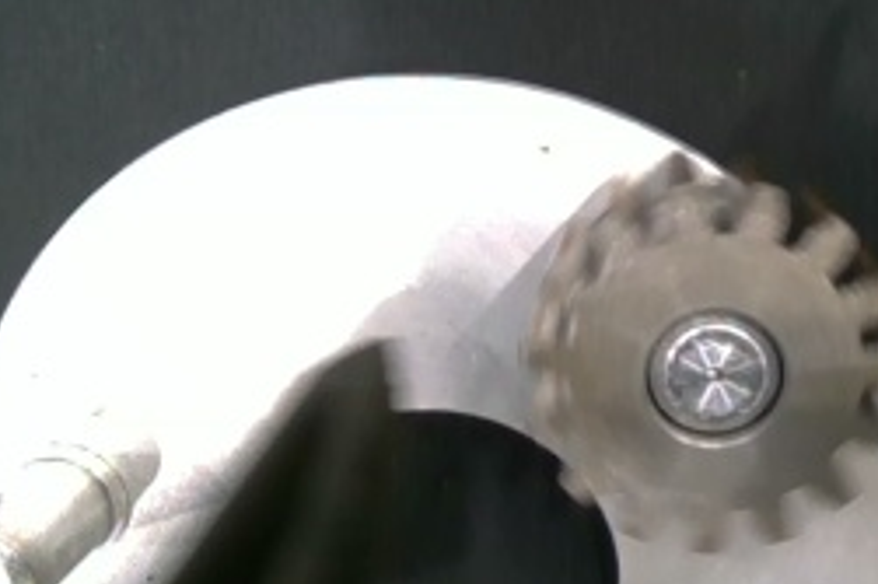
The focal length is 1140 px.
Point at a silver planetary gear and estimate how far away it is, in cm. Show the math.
Pixel: (715, 365)
Opposite edges: (660, 537), (776, 189)
Size in the image = √((776 − 660)² + (537 − 189)²) = 367 px
Real size ≈ 3.8 cm
Depth = focal length × real size ÷ size in the image = 1140 × 3.8 ÷ 367 = 11.8 cm
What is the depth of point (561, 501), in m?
0.166
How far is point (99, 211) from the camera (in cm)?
14.5
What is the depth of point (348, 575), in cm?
9.9
